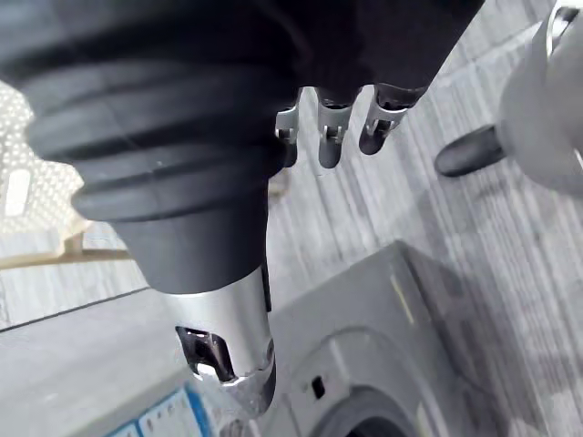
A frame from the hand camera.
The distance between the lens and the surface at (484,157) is 48 cm.
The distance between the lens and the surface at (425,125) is 55 cm.
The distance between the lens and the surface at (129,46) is 4 cm.
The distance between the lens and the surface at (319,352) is 28 cm.
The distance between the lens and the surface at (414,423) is 36 cm.
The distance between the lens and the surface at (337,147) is 18 cm.
